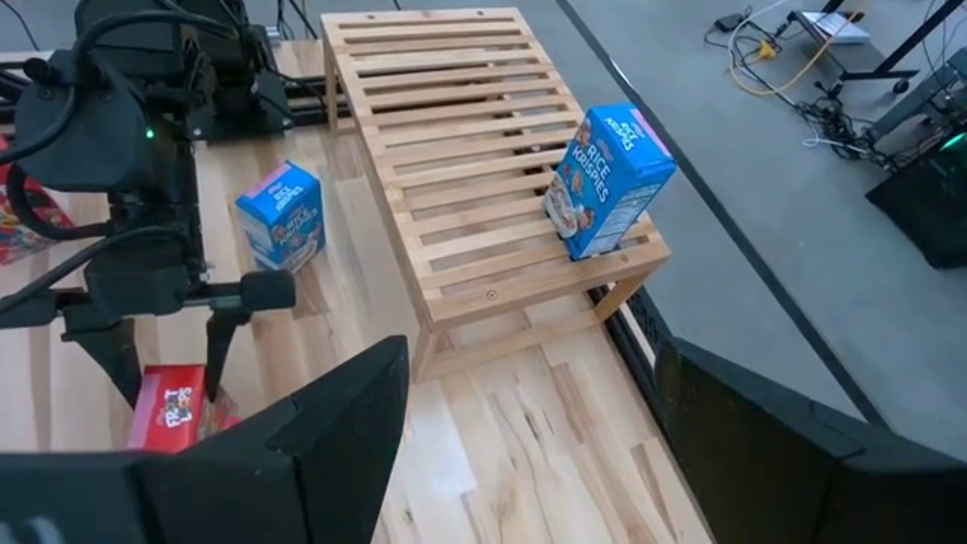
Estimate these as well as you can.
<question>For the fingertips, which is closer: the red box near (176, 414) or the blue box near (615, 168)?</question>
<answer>The blue box</answer>
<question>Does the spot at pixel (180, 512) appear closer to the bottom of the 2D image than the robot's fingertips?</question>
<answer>Yes</answer>
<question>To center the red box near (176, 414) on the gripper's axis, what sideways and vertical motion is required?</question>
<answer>Left by 24.5 cm, down by 16.8 cm</answer>
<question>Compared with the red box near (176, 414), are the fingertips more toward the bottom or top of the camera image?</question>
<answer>Top</answer>
